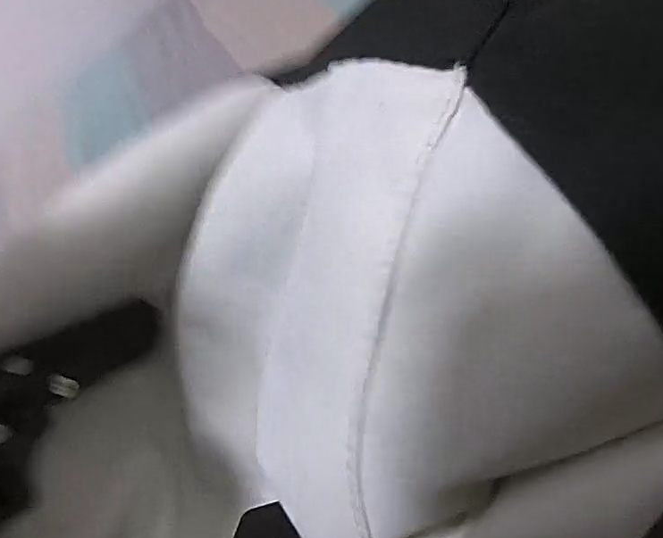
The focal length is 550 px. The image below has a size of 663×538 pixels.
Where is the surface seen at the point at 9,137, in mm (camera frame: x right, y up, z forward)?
(-606, 262, 908)

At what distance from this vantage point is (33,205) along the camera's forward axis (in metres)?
0.739

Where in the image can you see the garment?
(457, 304)

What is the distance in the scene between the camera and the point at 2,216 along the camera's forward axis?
77.5 centimetres

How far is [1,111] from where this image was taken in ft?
2.877

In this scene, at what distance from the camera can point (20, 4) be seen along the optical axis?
77.5 cm

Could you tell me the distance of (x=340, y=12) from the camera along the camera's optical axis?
61.8 cm

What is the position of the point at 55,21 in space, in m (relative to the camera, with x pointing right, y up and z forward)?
(-0.485, 0.444, 0.827)

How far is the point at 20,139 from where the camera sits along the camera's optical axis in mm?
877

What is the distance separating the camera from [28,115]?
908mm

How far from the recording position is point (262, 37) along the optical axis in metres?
0.669
